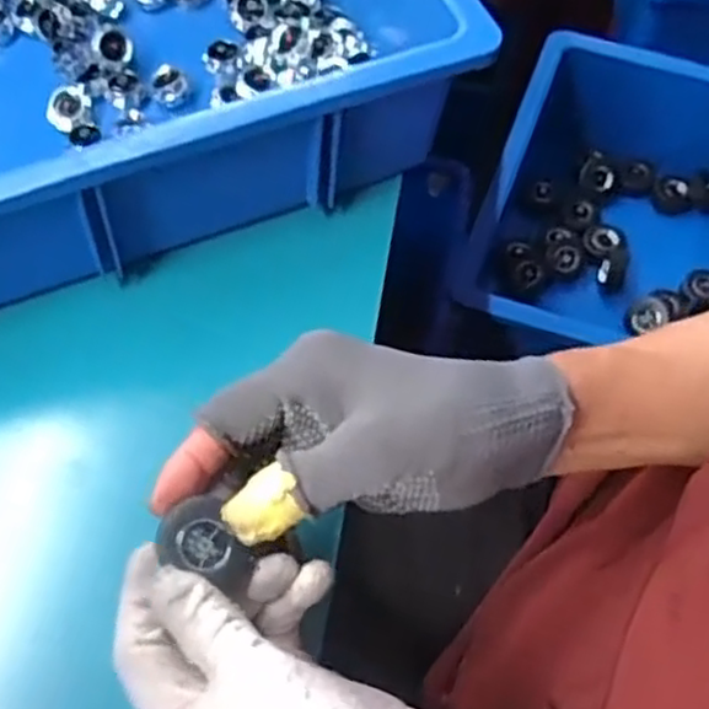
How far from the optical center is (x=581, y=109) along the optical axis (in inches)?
32.87

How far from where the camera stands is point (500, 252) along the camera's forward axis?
78.9 centimetres

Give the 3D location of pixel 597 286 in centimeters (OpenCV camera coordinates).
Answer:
(20.8, -5.3, 78.4)

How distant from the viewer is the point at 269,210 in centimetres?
49.6

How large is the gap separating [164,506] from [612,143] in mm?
654

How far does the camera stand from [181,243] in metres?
0.49

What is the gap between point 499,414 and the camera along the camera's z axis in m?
0.34

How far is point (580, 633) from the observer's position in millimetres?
400

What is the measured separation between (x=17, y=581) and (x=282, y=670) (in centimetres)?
26.3

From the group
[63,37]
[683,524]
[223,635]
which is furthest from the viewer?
[63,37]

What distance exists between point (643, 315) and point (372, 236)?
312 mm

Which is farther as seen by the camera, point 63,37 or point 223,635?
point 63,37

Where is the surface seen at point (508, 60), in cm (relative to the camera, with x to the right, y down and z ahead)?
(18.7, -36.3, 117.0)

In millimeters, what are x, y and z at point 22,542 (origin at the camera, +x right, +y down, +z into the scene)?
(-205, 116, 488)

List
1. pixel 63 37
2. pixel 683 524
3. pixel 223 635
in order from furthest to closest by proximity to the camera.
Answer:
pixel 63 37
pixel 683 524
pixel 223 635

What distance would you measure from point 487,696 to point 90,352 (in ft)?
1.02

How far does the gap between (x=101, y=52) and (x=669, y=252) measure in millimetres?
530

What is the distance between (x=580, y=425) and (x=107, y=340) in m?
0.30

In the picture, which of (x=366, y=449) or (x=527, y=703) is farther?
(x=527, y=703)

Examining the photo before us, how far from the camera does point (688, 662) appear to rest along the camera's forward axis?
305 millimetres

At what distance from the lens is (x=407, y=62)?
44.7 cm

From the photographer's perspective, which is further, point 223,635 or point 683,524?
point 683,524

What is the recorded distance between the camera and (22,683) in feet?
1.46
